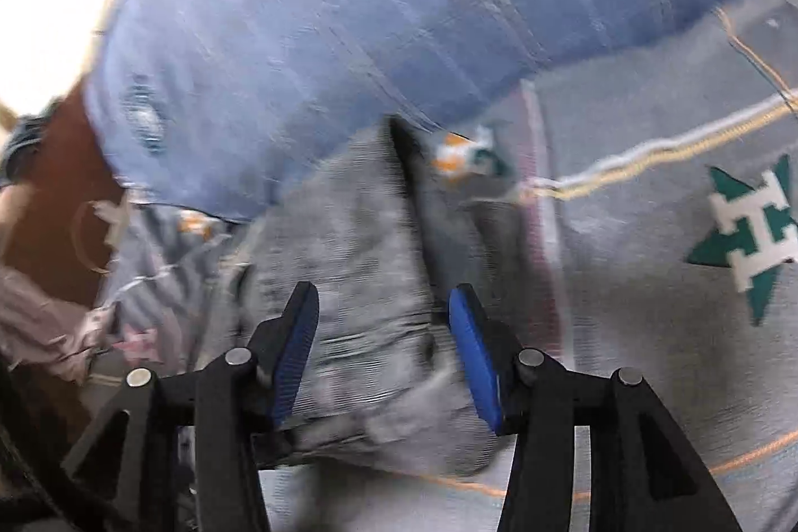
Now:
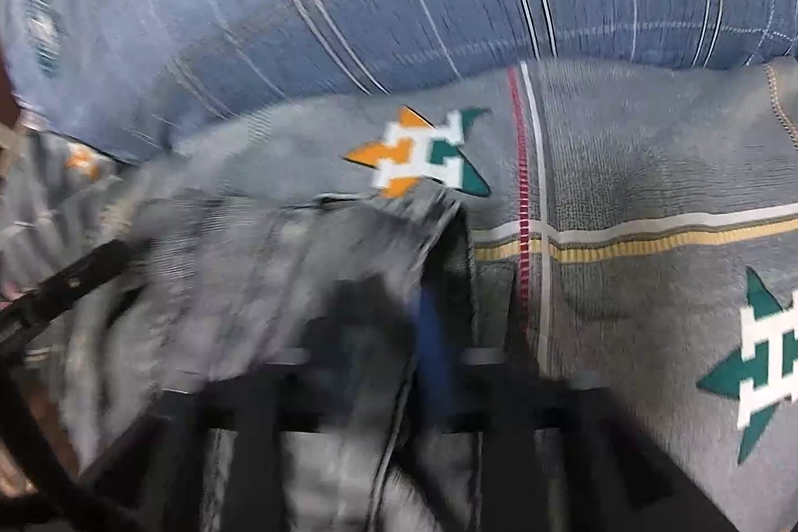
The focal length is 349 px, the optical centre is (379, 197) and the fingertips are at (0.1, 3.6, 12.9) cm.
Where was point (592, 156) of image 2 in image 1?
[580, 127]
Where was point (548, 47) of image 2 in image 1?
[543, 62]
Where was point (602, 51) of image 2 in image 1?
[584, 51]
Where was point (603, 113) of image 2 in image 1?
[588, 95]
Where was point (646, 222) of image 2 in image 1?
[620, 157]
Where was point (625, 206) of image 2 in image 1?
[606, 150]
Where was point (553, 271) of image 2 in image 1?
[556, 205]
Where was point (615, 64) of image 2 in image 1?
[596, 58]
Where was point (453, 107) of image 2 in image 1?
[485, 124]
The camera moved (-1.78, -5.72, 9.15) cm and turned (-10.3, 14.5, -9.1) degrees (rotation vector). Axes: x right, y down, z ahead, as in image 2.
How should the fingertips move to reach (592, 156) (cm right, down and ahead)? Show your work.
Match in image 1: (580, 127)
Lens distortion: significant, but it mostly cancels in the depth
With the camera's turn undone = (580, 127) rotated by (10.3, -14.5, 9.1) degrees = (494, 95)
Shift in x = 494 - 592 = -98 px
Pixels from centre = 494 - 379 = 115 px
Depth = (focal length · move right - pixels from centre · move ahead) / shift = (349 · (-1.78) - 115 · 9.15) / (-98) = (-621.22 - 1052.25) / (-98) = -1673.47 / (-98) = 17.1 cm
Right of the camera ≈ 12.2 cm
Down from the camera ≈ -2.3 cm
From the fingertips = (right, down, depth) - fingertips = (12.2, -2.3, 17.1) - (0.1, 3.6, 12.9) = (12.1, -5.9, 4.2) cm
Between the fingers? no
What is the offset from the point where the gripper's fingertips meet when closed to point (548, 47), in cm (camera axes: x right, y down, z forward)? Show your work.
Match in image 1: (543, 62)
Lens distortion: significant, but it mostly cancels in the depth
With the camera's turn undone = (543, 62) rotated by (10.3, -14.5, 9.1) degrees = (477, 22)
Shift in x = 477 - 548 = -71 px
Pixels from centre = 477 - 379 = 98 px
Depth = (focal length · move right - pixels from centre · move ahead) / shift = (349 · (-1.78) - 98 · 9.15) / (-71) = (-621.22 - 896.7) / (-71) = -1517.92 / (-71) = 21.4 cm
Right of the camera ≈ 12.3 cm
Down from the camera ≈ -10.9 cm
From the fingertips = (right, down, depth) - fingertips = (12.3, -10.9, 21.4) - (0.1, 3.6, 12.9) = (12.2, -14.5, 8.5) cm
Between the fingers? no
